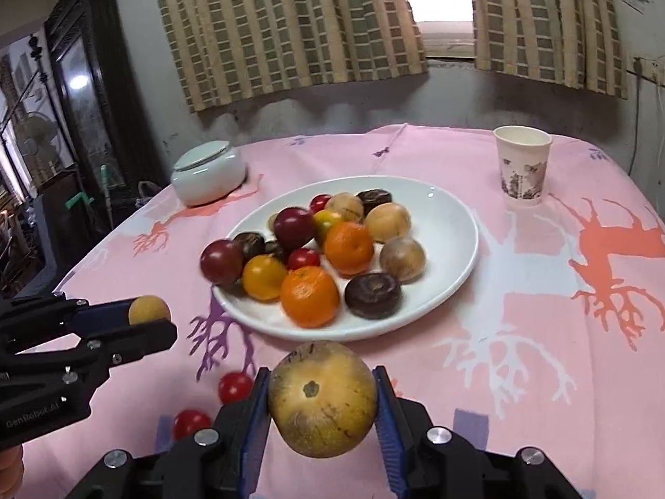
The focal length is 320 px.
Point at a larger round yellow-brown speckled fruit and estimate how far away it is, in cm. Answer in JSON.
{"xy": [322, 397], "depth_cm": 9.4}
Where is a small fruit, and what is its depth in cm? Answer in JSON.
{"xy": [149, 309], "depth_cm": 15.8}
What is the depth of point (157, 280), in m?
0.36
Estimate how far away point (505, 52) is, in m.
0.56
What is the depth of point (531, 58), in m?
0.51
